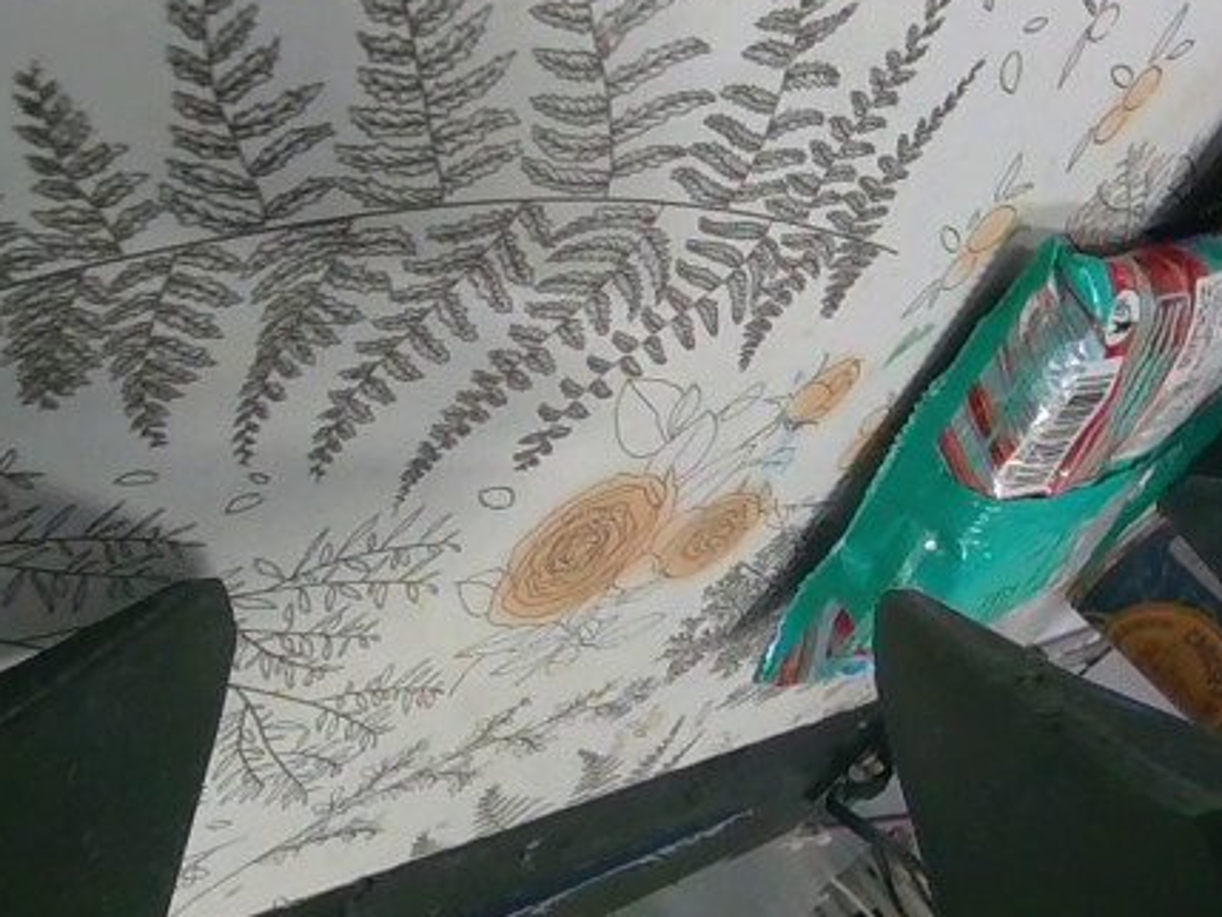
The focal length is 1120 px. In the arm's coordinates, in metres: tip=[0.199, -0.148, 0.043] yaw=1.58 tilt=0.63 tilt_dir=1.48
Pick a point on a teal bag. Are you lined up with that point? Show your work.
Teal bag: at (1109, 363)
Where the gripper would land, going straight down: (436, 468)
Offset right in the image ≈ 0.140 m
Offset up in the image ≈ -0.040 m, ignoring height (the point only appears above the landing spot because of the viewpoint)
Image right, in the arm's axes = (cos(yaw), sin(yaw)) = (cos(1.58), sin(1.58)) = (-0.009, 1.000)
Image up, in the arm's axes = (-sin(yaw), cos(yaw)) = (-1.000, -0.009)
Move = offset right × image right + offset up × image up = 0.140 × (-0.009, 1.000) + (-0.040) × (-1.000, -0.009) = (0.039, 0.140) m
Target = tip + move = (0.199, -0.148) + (0.039, 0.140) = (0.238, -0.008) m
Length of the move = √(0.039² + 0.140²) = 0.145 m
Lined up (within 0.02 m)? 0.145 ≥ 0.02, so no
